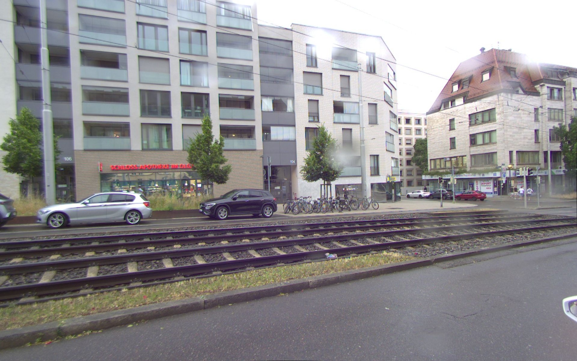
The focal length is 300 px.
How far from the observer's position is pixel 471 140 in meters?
53.2

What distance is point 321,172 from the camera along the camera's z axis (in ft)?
76.8

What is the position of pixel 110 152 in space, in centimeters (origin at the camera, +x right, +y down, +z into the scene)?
(-1536, -247, 2527)

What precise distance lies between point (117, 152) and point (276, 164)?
15.1 metres

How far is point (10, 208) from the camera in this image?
38.8ft

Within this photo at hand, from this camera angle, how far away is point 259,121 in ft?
97.3

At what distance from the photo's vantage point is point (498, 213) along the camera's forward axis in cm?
1866

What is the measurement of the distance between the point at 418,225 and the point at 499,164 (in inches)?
1576

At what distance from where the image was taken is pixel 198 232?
32.1 feet

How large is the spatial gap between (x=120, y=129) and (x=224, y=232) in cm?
2712

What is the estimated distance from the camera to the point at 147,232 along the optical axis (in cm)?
913

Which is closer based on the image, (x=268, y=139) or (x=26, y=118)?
(x=26, y=118)

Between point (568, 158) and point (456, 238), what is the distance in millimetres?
47951

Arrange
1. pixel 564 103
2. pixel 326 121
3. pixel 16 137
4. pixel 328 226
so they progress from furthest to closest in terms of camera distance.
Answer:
pixel 564 103, pixel 326 121, pixel 16 137, pixel 328 226

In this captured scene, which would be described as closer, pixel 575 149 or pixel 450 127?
pixel 575 149

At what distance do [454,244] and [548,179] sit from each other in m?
54.4

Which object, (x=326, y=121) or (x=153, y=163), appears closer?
(x=153, y=163)

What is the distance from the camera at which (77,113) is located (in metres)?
24.4

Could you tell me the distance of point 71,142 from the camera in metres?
24.4

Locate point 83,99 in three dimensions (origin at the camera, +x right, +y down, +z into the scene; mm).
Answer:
(-17223, -6619, 24570)

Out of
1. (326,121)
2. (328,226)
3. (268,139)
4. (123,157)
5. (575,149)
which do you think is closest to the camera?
(328,226)

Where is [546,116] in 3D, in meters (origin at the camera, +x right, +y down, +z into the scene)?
(39.67, -9.82, 45.87)

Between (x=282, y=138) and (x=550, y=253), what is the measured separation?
84.5 feet
